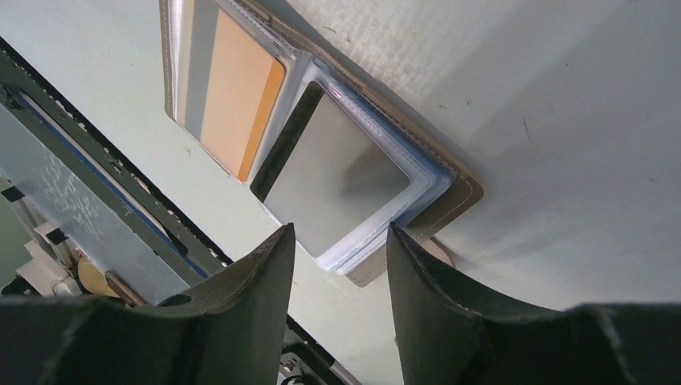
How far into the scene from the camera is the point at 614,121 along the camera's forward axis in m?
0.09

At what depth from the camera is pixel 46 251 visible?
876 mm

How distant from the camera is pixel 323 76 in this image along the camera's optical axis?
0.425ft

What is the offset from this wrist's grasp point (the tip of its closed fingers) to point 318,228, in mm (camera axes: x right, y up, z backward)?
(-11, -1, -25)

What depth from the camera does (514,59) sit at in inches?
3.84

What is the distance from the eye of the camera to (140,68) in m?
0.20

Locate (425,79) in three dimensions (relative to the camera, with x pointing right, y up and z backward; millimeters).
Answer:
(27, 38, -115)

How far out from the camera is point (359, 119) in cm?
12.9

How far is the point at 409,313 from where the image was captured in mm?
97

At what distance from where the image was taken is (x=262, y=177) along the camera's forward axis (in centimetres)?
17.7

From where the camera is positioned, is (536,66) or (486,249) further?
(486,249)

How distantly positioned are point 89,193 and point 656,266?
502mm

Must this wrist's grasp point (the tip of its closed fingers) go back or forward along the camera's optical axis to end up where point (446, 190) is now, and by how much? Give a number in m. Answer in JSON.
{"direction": "back", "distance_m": 0.024}

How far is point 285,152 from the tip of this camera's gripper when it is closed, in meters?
0.04

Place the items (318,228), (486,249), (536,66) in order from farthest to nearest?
1. (318,228)
2. (486,249)
3. (536,66)

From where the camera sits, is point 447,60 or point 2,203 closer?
point 447,60

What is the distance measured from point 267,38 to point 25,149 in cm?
51.6

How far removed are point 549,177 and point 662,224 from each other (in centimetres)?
3.2

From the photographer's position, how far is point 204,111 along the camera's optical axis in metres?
0.17

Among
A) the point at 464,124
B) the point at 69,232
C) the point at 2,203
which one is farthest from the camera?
the point at 2,203

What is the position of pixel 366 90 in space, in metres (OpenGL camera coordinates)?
(0.009, 0.038, -0.129)

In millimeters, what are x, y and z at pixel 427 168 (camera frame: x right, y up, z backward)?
(30, 9, -124)

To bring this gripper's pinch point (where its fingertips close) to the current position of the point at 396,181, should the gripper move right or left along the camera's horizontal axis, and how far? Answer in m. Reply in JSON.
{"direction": "right", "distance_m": 0.022}

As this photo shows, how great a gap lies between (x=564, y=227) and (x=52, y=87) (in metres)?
0.39

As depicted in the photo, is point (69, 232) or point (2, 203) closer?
point (69, 232)

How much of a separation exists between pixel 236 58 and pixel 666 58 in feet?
0.45

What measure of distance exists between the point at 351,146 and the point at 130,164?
0.25m
